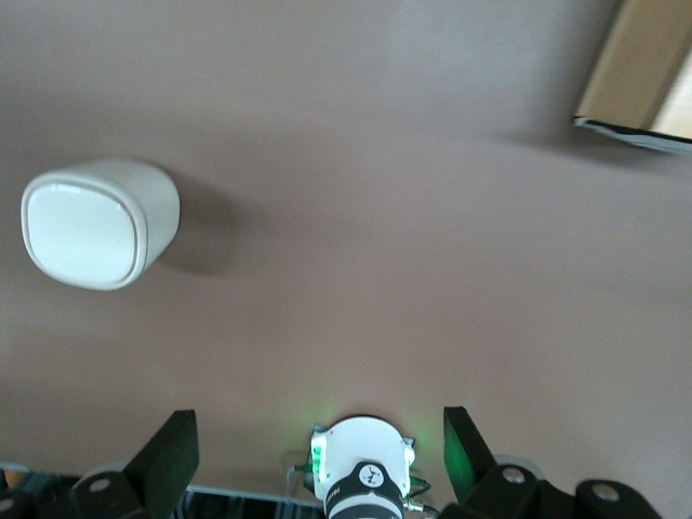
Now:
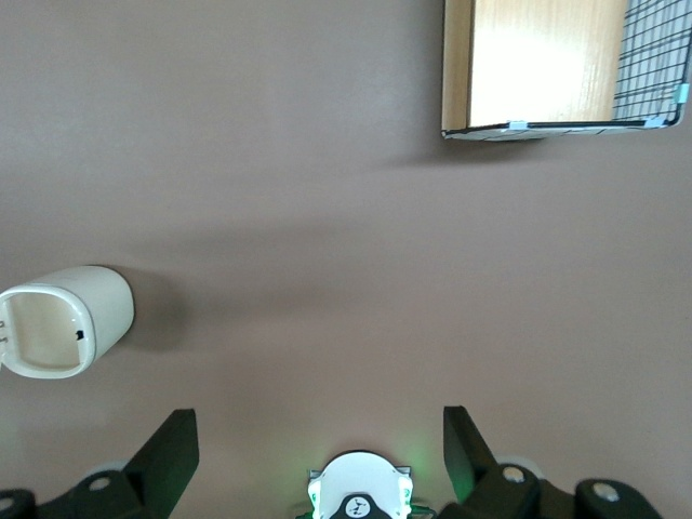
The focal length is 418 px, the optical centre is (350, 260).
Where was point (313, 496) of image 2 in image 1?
[314, 450]
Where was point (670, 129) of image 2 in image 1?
out of view
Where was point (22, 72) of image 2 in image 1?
out of view
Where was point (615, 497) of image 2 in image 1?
on the gripper
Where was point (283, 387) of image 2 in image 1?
[316, 340]
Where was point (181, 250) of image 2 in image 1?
[246, 171]
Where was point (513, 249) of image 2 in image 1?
[594, 258]
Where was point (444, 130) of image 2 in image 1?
[580, 116]
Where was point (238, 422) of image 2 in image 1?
[258, 364]
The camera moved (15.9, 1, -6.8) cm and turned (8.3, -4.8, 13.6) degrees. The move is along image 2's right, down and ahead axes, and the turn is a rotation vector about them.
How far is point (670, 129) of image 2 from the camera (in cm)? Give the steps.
Match in image 1: out of view, so can't triangulate
Depth by eye ≈ 60.4 cm
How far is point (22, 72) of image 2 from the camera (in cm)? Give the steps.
Match in image 1: out of view, so can't triangulate
Depth by eye ≈ 59.0 cm
